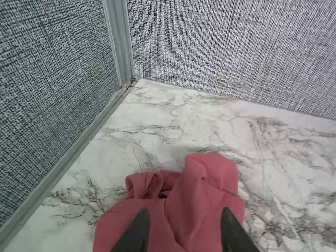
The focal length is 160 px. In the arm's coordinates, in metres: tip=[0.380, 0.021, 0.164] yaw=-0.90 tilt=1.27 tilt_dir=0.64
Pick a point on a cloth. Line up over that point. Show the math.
Cloth: at (196, 200)
Where the gripper would land: (174, 251)
Gap right in the picture ≈ 0.024 m
Gap up in the picture ≈ 0.043 m
Picture right, in the arm's axes = (cos(yaw), sin(yaw)) = (cos(-0.90), sin(-0.90)) = (0.622, -0.783)
Picture up, in the arm's axes = (-sin(yaw), cos(yaw)) = (0.783, 0.622)
Move = gap right × picture right + gap up × picture up = 0.024 × (0.622, -0.783) + 0.043 × (0.783, 0.622) = (0.049, 0.008) m
Goal = tip + move = (0.380, 0.021) + (0.049, 0.008) = (0.429, 0.029) m
Distance to move = √(0.049² + 0.008²) = 0.050 m
Already lined up (within 0.02 m)? 0.050 ≥ 0.02, so no
